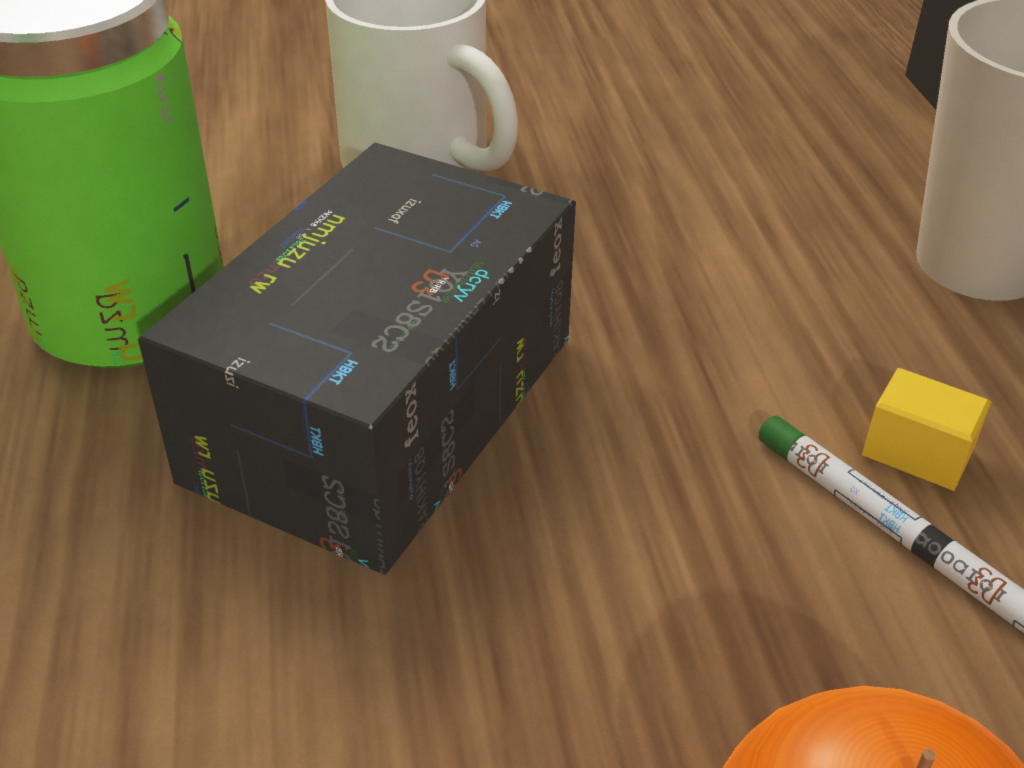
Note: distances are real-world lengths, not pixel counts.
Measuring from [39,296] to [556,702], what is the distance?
0.230 metres

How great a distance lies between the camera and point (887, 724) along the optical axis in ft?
0.840

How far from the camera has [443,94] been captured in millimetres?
511

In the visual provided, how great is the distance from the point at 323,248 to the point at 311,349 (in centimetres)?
5.2

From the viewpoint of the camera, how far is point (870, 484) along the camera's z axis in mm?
393

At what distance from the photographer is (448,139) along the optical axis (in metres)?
0.527

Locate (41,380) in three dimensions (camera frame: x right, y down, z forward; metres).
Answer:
(-0.172, -0.001, 0.442)

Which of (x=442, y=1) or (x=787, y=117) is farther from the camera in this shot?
(x=787, y=117)

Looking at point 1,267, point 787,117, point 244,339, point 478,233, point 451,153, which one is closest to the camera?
point 244,339

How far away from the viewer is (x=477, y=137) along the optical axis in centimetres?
54.1

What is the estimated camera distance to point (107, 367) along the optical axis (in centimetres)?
44.5

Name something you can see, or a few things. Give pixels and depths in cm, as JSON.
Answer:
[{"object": "box", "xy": [364, 350], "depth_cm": 35.8}]

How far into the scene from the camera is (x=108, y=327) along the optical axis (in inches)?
16.84

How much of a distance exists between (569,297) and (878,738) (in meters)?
0.228

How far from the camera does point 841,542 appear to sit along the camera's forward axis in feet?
1.273

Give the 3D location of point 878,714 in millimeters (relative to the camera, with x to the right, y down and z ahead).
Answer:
(79, 71, 259)

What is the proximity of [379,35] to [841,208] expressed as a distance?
0.701ft

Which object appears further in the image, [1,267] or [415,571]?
[1,267]
